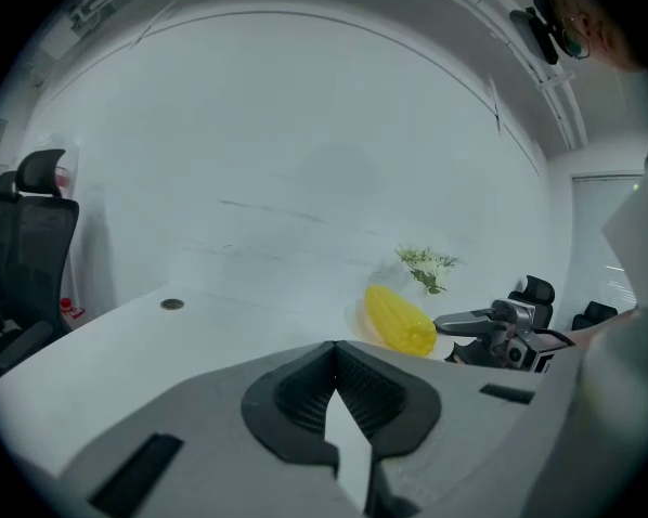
Does the gap between the lens and the spot at pixel column 241, row 172 exceed 200 millimetres? True or false?
=> True
depth from camera for the spot at pixel column 269, row 210
Use millimetres. A rough figure will do. Answer in a sentence.
=> The spot at pixel column 269, row 210 is at a depth of 494 millimetres.
Calculate the distance from the spot at pixel column 472, row 243 to the spot at pixel column 221, row 350. Use millimetres. A rough figure will do. Answer in a sentence.
=> Measured point to point, the spot at pixel column 472, row 243 and the spot at pixel column 221, row 350 are 1059 millimetres apart.
closer to camera: the spot at pixel column 221, row 350 or the spot at pixel column 364, row 399? Answer in a sentence.
=> Between the spot at pixel column 221, row 350 and the spot at pixel column 364, row 399, the one that comes first in depth is the spot at pixel column 364, row 399.
